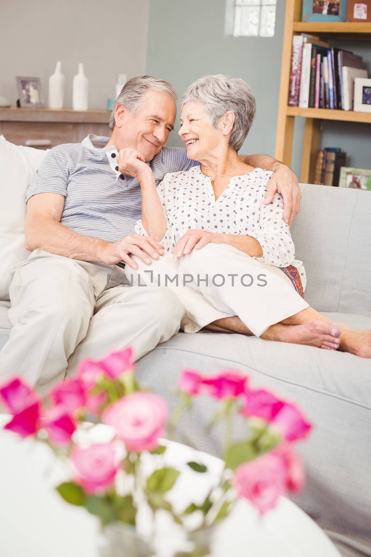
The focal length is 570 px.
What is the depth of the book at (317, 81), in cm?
287.1
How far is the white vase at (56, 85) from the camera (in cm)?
354.7
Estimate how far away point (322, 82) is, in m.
2.885
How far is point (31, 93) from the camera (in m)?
3.449
